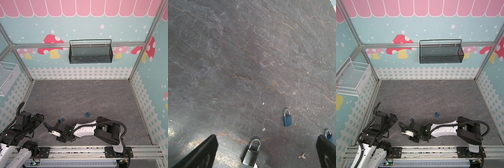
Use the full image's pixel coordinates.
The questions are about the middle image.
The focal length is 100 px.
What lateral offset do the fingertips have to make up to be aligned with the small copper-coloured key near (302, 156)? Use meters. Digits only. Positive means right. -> 0.115
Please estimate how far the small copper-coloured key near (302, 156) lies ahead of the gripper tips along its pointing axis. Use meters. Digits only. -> 0.119
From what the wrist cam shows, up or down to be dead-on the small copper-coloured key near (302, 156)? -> down
